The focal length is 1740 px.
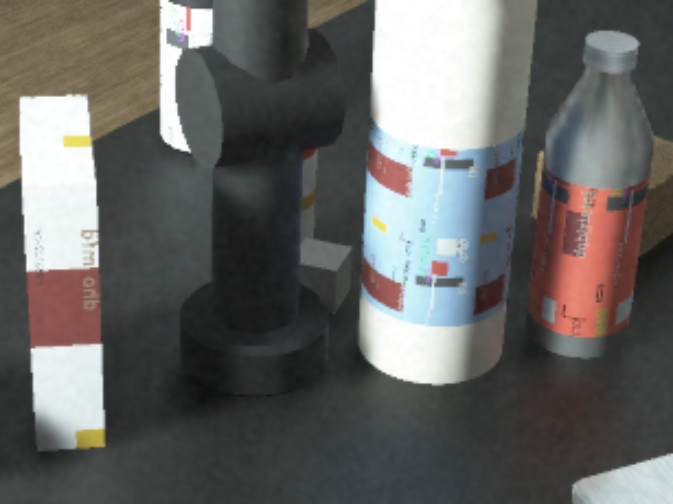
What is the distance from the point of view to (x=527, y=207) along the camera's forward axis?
3.980ft

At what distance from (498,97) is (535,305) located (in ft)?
0.558

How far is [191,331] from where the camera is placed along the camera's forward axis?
3.288ft

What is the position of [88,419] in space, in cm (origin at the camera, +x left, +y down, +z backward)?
(13.4, 9.1, -94.8)

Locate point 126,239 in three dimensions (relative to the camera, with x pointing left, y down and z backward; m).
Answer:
(0.139, -0.008, -1.153)

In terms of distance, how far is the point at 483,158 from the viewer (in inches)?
37.46

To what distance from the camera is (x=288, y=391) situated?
3.298ft

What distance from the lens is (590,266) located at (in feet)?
3.347

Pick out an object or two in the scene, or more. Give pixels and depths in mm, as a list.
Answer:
- bottle (590, 207): 1001 mm
- box (62, 270): 897 mm

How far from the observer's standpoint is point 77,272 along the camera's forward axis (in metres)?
0.899

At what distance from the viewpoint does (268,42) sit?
0.908 meters

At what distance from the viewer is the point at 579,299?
103.2 centimetres
